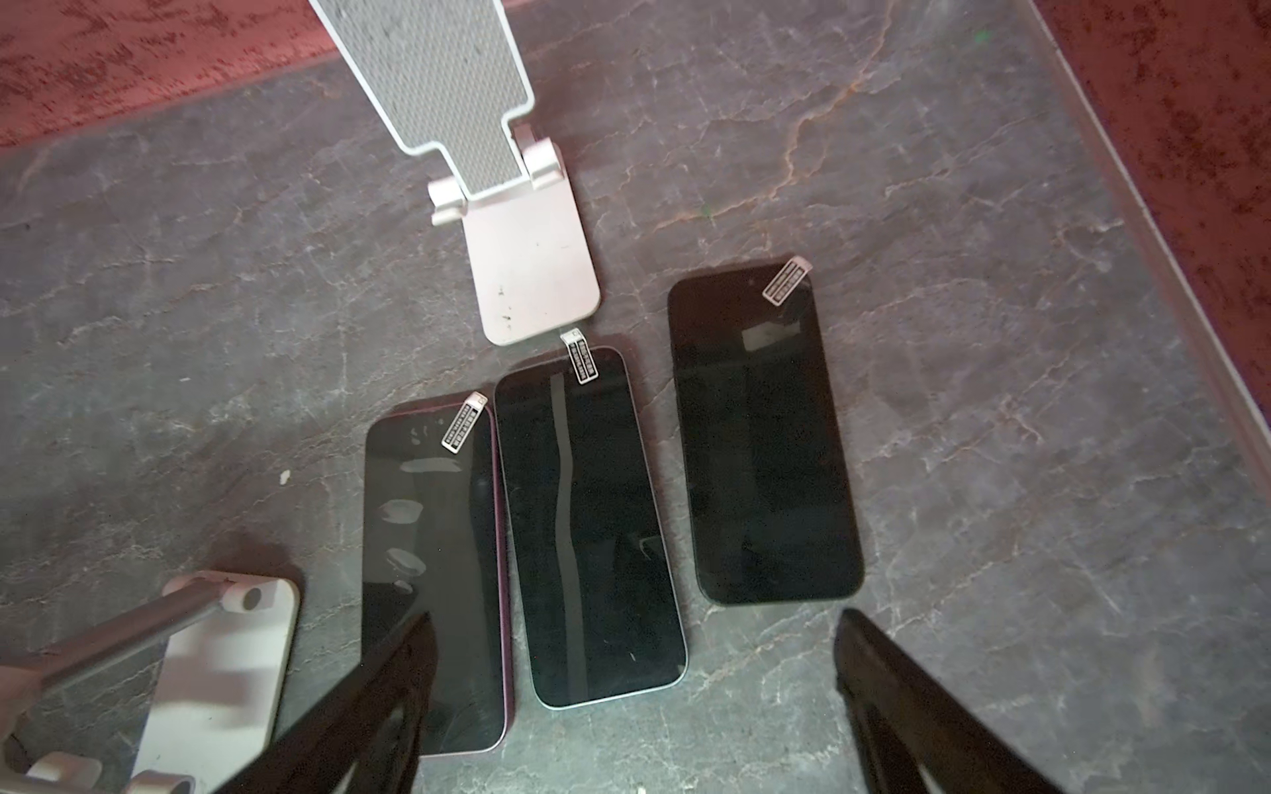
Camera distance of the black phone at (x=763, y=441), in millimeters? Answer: 210 millimeters
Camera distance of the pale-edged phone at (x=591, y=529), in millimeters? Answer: 209 millimeters
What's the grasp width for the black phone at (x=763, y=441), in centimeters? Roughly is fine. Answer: 7 centimeters
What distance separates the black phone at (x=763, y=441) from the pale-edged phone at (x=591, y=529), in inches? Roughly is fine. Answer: 4 inches
